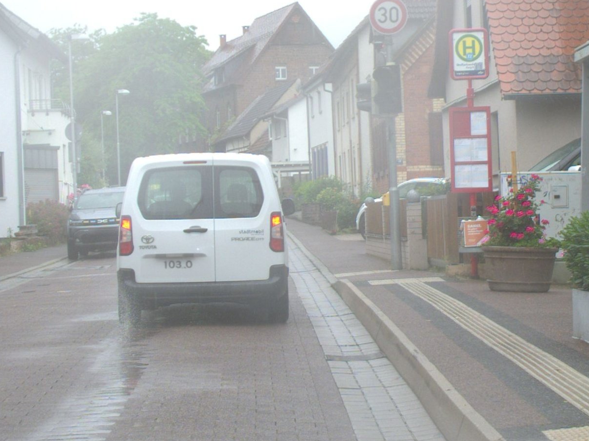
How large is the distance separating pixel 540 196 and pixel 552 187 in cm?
274

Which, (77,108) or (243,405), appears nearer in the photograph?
(243,405)

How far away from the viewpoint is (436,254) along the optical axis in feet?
82.5

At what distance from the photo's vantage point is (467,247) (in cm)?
2131

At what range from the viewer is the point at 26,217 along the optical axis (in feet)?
147

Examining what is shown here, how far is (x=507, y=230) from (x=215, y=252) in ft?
11.7

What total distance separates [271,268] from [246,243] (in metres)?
0.35

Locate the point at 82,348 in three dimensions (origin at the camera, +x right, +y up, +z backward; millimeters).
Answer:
(-1935, -1161, -15302)

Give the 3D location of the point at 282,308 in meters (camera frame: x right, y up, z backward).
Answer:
(-0.12, -0.89, -17.18)

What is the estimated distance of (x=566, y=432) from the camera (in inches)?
334

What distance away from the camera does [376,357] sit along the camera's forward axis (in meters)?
14.6

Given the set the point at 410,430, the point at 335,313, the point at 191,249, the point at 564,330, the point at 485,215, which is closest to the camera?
the point at 410,430

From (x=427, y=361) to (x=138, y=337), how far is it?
4677mm

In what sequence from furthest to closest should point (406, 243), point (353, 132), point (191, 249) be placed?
point (353, 132)
point (406, 243)
point (191, 249)

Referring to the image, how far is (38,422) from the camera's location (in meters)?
10.5

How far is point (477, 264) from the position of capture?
21.3m

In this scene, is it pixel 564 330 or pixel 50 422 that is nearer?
pixel 50 422

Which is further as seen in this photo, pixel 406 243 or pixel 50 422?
pixel 406 243

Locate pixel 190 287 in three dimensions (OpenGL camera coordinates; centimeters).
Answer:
(-103, -66, -1658)

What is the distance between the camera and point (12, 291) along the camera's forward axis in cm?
2525

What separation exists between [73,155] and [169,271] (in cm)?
4759

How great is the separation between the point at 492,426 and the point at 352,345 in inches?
250

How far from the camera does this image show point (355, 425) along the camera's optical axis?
10.3 meters
